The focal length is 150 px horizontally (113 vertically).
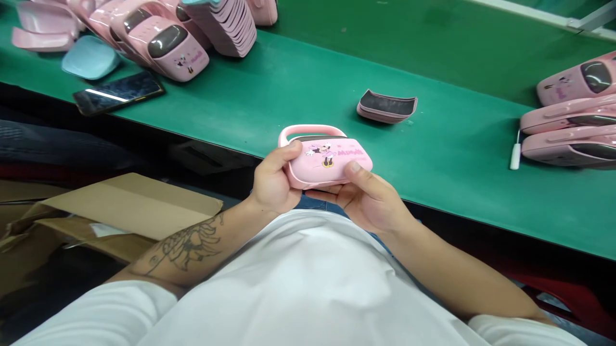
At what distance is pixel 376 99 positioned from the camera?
0.317 metres

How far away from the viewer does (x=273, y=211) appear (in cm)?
19.2

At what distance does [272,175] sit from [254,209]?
0.204ft

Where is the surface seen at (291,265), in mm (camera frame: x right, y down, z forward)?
(-18, 139, 173)

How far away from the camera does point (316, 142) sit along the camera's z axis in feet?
0.581

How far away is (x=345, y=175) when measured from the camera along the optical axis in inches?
6.50

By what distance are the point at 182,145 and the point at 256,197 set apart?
29.07 inches

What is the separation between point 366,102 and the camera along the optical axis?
12.02 inches

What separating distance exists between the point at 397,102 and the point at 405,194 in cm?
25.9

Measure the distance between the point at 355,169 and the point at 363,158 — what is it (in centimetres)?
3.4

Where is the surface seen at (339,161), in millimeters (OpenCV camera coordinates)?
(36, -18, 170)

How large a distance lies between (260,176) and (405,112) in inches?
13.01

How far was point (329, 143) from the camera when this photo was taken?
7.07 inches

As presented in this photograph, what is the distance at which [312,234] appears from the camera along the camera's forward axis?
0.243 meters

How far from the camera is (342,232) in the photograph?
0.265 m

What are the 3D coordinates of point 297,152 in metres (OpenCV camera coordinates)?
(-0.012, -0.030, 0.164)

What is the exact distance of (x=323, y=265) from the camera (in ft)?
0.631

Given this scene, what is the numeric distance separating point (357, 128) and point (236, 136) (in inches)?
10.33
